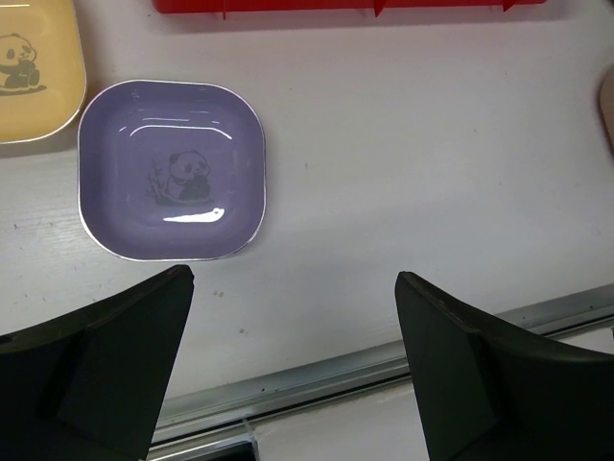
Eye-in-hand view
1. Does the TCP fall short of the yellow panda dish seen at (35, 67) after 350mm along its heading? Reply YES or NO.
NO
2. Robot self-check: advance 70mm in gripper direction; still short of the lavender panda dish seen at (171, 171)? Reply YES or NO.
YES
